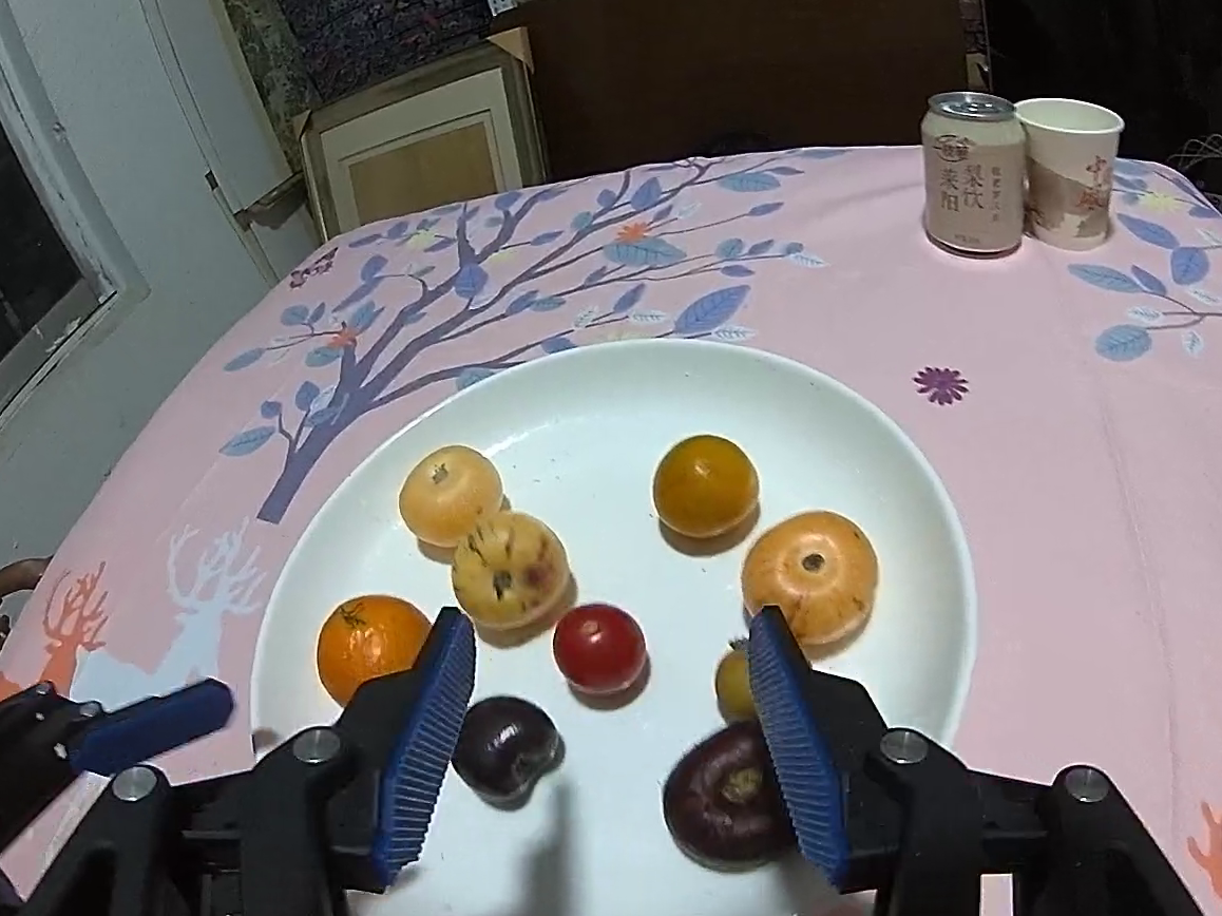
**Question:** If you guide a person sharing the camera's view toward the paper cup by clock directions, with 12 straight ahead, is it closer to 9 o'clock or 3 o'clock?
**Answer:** 3 o'clock

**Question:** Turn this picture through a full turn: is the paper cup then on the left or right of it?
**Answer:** right

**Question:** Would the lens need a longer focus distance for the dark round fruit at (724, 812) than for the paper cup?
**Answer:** no

